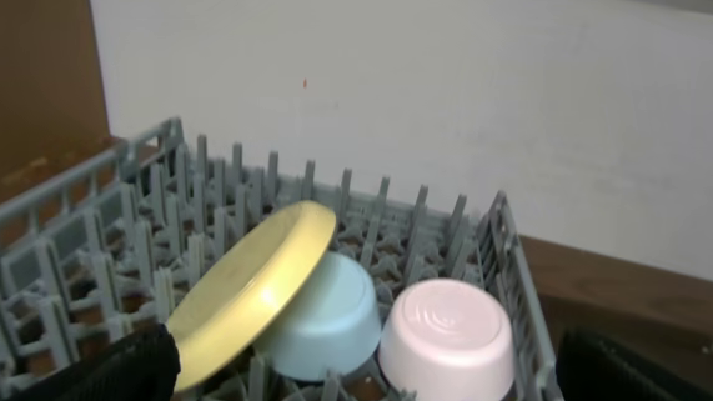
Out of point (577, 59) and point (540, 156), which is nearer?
point (577, 59)

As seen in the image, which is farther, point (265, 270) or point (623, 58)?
point (623, 58)

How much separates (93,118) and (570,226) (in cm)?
81.2

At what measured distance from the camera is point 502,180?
628 mm

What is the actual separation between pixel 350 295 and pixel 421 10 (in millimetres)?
412

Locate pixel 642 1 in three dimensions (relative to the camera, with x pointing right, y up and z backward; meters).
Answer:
(0.360, 0.250, -0.502)

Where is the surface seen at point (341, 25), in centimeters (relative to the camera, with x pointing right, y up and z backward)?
(-2.1, 25.0, -58.1)

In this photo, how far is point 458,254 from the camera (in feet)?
1.486

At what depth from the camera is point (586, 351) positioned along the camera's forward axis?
8.3 centimetres

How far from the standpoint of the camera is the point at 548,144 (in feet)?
1.942

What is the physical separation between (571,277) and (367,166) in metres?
0.347

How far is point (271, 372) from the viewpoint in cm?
34.7

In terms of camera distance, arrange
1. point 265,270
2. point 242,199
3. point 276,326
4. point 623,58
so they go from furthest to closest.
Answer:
1. point 623,58
2. point 242,199
3. point 276,326
4. point 265,270

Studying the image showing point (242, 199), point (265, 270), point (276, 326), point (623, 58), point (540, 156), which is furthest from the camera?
point (540, 156)

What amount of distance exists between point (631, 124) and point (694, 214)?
0.582 ft

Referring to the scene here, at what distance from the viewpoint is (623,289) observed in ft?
1.886

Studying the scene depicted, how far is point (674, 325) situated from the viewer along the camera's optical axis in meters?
0.520

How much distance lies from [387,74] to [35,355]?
0.516 m

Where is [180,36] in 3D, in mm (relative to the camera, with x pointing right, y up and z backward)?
(-275, 255, -634)

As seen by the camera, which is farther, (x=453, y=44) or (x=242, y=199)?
(x=453, y=44)

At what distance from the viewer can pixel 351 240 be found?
0.563 m

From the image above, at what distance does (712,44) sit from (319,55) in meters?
0.517

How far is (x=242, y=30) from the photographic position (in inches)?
24.05
